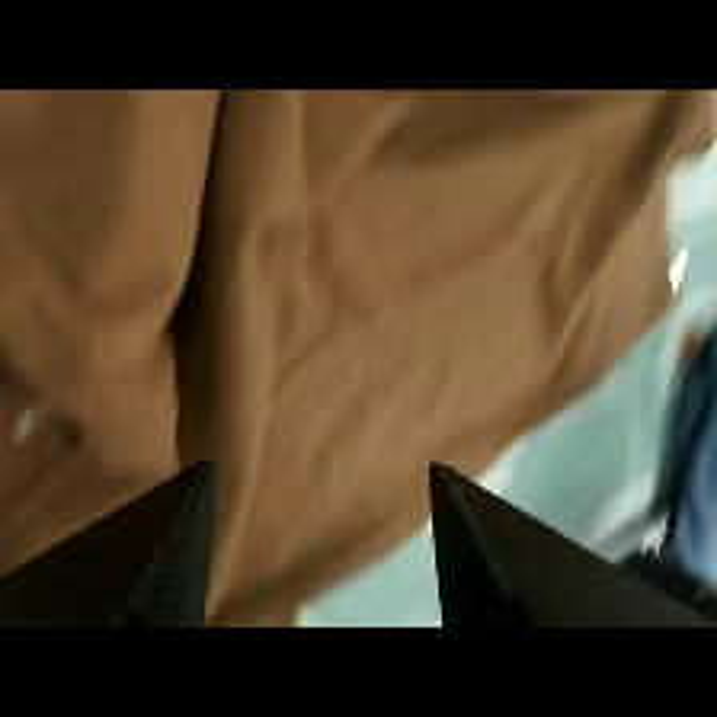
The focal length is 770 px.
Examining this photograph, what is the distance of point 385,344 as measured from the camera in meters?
0.403

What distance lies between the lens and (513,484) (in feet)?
1.812

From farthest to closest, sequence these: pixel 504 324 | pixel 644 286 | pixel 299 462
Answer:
pixel 644 286 → pixel 504 324 → pixel 299 462

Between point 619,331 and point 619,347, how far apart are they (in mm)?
15

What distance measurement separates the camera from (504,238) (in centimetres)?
43.9

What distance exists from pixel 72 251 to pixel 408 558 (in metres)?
0.301

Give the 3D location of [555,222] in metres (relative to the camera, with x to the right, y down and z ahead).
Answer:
(0.135, -0.091, 0.470)

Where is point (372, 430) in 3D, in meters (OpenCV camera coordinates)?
(0.021, 0.033, 0.420)

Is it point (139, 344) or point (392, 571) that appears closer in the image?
point (139, 344)

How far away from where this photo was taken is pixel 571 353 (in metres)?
0.544

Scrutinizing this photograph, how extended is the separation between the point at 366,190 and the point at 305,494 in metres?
0.157

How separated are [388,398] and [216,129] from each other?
0.181 m

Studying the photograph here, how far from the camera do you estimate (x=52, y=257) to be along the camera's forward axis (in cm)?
26.6

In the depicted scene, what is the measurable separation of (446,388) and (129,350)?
0.706 ft

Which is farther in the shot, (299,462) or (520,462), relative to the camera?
(520,462)

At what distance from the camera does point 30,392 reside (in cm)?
27.7

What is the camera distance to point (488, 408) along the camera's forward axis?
1.617 ft

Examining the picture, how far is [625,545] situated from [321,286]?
20.66 inches

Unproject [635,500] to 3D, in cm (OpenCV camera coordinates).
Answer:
(28.4, 12.3, 72.3)

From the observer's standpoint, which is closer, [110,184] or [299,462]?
[110,184]

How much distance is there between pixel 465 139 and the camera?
1.273ft

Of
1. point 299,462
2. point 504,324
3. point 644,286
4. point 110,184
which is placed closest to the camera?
point 110,184

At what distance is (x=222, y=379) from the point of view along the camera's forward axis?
1.081 ft
